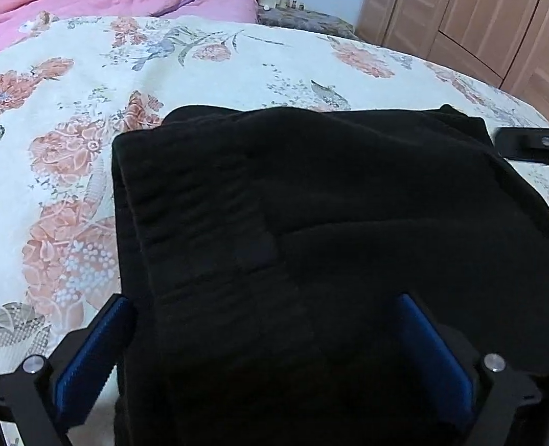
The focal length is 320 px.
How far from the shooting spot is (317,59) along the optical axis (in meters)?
0.35

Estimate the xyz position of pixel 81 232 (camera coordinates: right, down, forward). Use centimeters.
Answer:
(-10.3, 0.6, 14.6)

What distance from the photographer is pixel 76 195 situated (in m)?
0.17

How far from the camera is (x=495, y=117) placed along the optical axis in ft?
1.24

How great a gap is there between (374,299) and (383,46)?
1.49m

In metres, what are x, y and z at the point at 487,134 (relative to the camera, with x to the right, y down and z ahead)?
(0.203, -0.081, 0.240)

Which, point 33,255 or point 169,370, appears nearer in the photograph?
point 169,370

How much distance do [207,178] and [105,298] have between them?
0.08m

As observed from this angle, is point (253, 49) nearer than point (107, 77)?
No

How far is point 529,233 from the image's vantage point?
14.2 cm

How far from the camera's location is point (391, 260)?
0.11 metres

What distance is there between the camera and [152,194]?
0.329ft

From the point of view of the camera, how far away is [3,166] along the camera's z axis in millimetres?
165

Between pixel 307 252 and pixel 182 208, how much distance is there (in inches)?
1.73

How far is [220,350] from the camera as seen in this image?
8.2 centimetres

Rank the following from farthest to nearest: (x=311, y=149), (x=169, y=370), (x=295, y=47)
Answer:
(x=295, y=47), (x=311, y=149), (x=169, y=370)

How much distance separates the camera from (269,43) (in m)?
0.35

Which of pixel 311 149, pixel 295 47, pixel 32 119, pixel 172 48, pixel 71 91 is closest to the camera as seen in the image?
pixel 311 149

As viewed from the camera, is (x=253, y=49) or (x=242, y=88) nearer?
(x=242, y=88)

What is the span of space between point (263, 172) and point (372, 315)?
0.209ft

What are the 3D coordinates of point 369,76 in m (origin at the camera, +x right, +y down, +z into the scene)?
(0.119, -0.178, 0.345)

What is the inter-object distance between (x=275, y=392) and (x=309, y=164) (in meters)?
0.08

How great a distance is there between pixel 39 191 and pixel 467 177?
0.26 m
